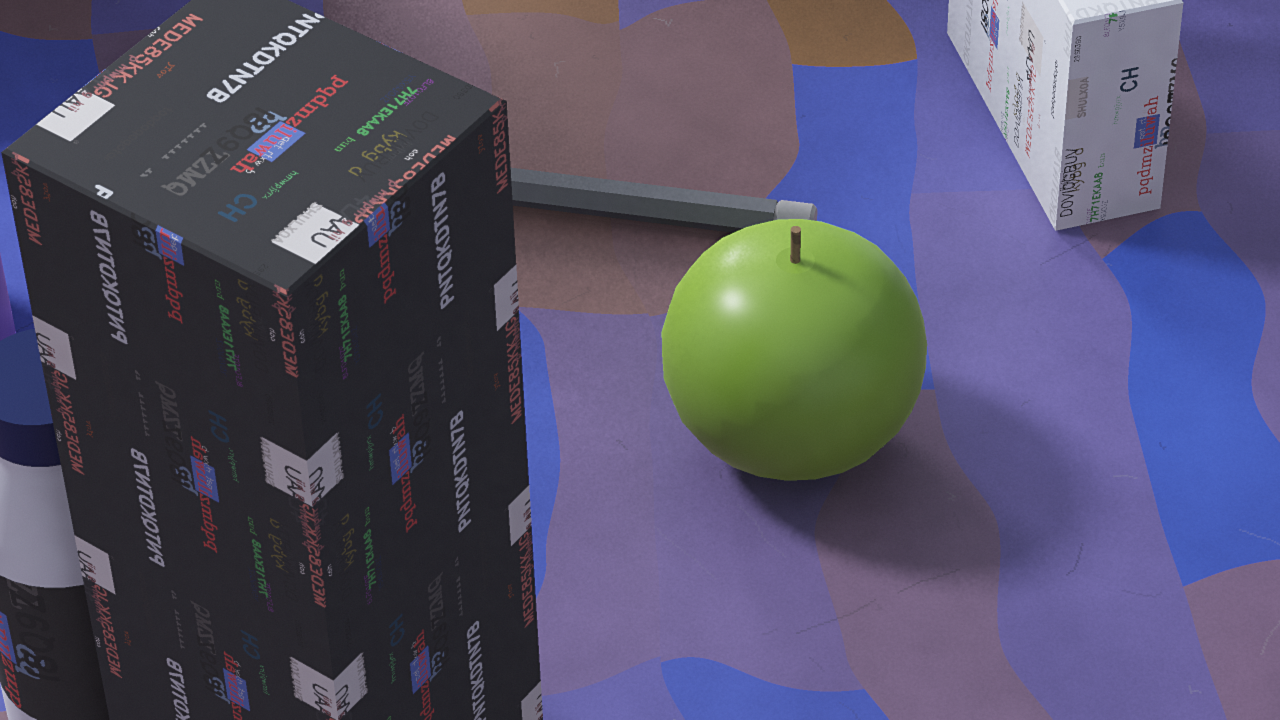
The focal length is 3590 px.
**Taking depth into account, what's the distance between the spot at [52, 254] and the pencil located at [649, 202]?**
0.284 meters

**what depth is the spot at [52, 254] at**
0.703 meters

**The spot at [372, 32] closer than the spot at [178, 417]? (yes/no)**
no

**Give the depth of the pencil located at [649, 202] relative to the camera.**
0.960 meters

**How far from the camera would you say the spot at [741, 78] is?**
1.009 meters

**How far off is the spot at [190, 628] from the spot at [894, 337]?**
0.198 meters

**what depth is the spot at [894, 337] at**
0.866 meters

**how far away is the spot at [242, 396] from the camera in this shot**
0.692 meters

